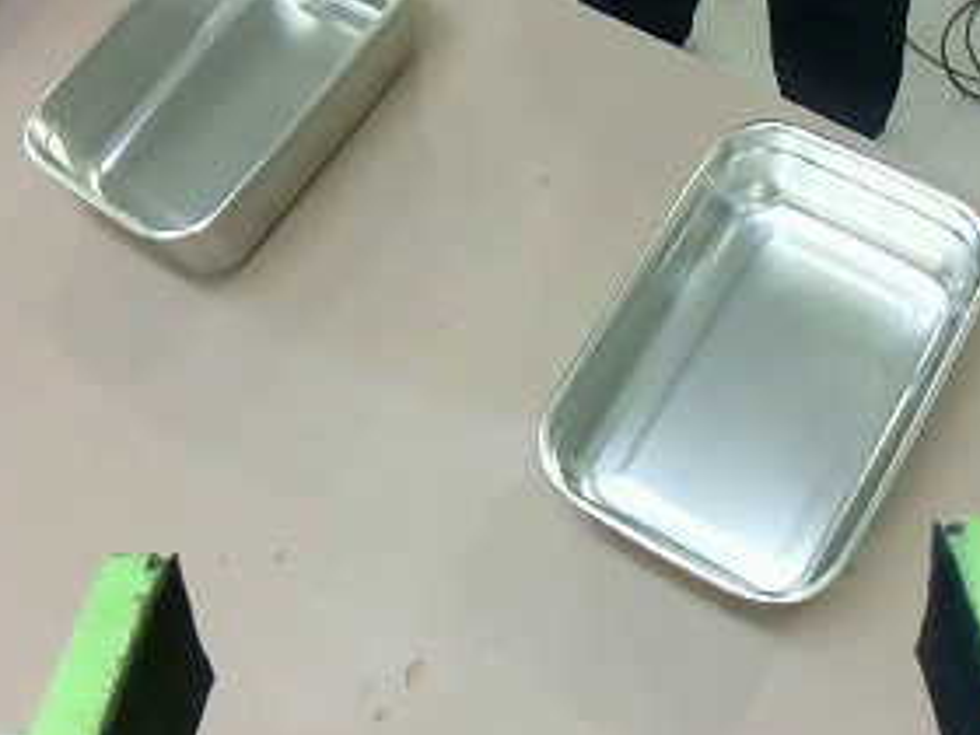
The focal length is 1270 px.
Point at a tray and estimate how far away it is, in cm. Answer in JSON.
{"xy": [736, 421], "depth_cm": 52.2}
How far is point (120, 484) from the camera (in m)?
0.55
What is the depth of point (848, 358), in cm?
52.7
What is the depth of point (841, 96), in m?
1.39
